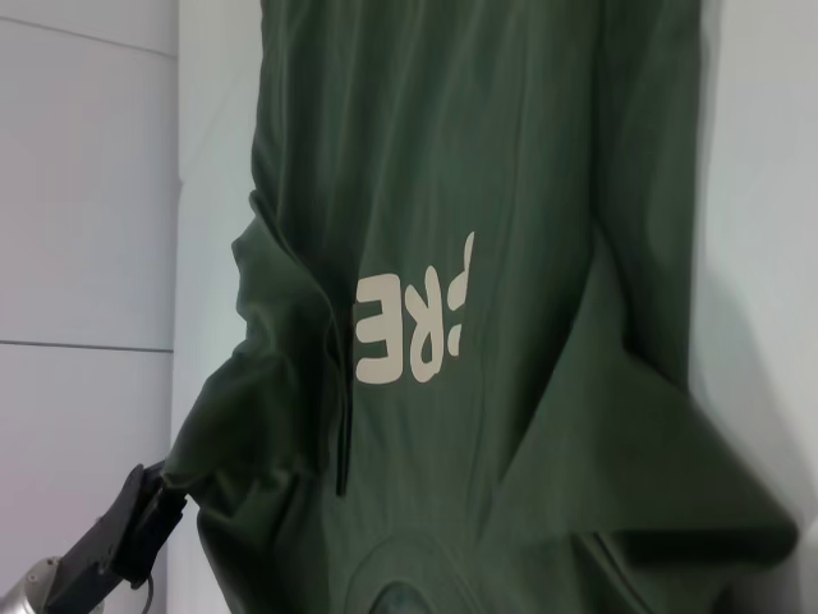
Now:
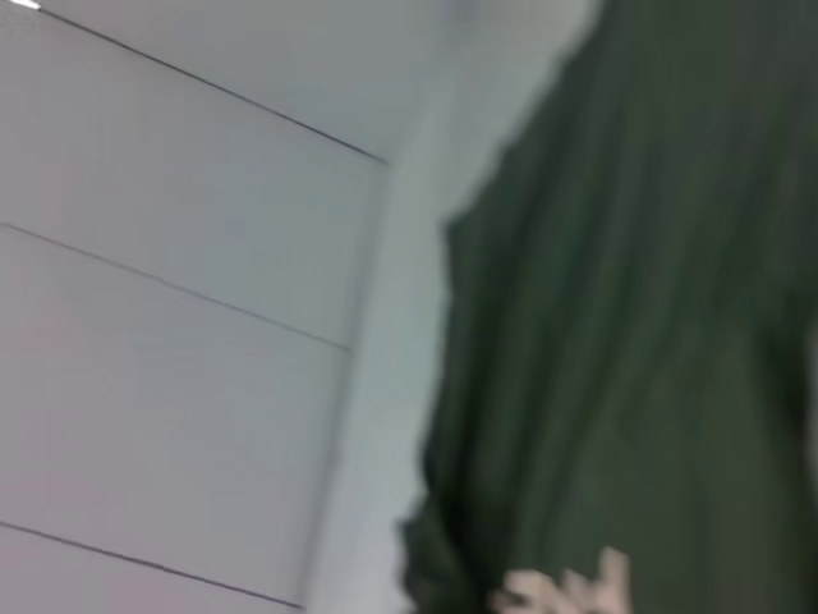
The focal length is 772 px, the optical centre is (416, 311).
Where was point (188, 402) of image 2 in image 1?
out of view
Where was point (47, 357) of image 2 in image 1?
out of view
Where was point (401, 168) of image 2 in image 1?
out of view
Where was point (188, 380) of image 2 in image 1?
out of view
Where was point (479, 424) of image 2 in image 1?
[311, 112]
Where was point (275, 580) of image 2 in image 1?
[135, 323]
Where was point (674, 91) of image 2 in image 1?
out of view
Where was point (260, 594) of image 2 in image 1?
[121, 339]
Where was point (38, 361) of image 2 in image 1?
out of view
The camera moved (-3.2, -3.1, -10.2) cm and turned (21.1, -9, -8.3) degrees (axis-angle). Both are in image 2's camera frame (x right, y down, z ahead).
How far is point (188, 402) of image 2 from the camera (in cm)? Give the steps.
Same point in image 1: out of view, so can't triangulate
Depth by eye ≈ 111.0 cm
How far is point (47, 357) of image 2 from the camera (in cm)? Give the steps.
Same point in image 1: out of view, so can't triangulate
Depth by eye ≈ 106.6 cm
